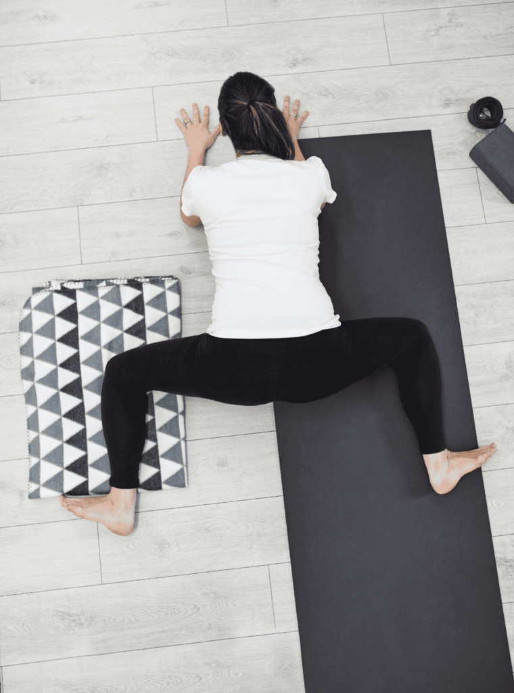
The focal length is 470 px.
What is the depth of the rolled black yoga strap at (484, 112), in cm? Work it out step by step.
Edge pixels: (468, 112), (503, 112)
True size: about 12.4 cm
Size in pixels = 503 - 468 = 35 px
Distance from the camera = focal length * true size / size in pixels = 470 * 12.4 / 35 = 166.5 cm
